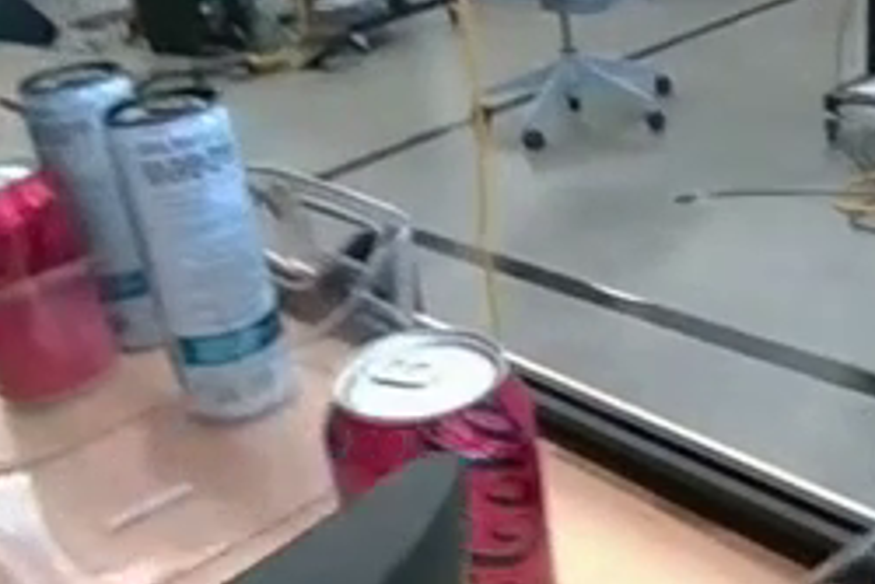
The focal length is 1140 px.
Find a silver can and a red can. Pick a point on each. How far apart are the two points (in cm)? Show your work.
Silver can: pixel (176, 159), depth ≈ 50.6 cm
Red can: pixel (5, 236), depth ≈ 56.3 cm
Difference across the image ≈ 11.1 cm
Depth difference = 56.3 - 50.6 = 5.7 cm
Straight-line distance = sqrt(difference across the image^2 + depth difference^2) = sqrt(11.1^2 + 5.7^2) = 12.5 cm
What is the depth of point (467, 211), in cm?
315.1
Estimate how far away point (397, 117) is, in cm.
400.7
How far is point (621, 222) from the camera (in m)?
3.01
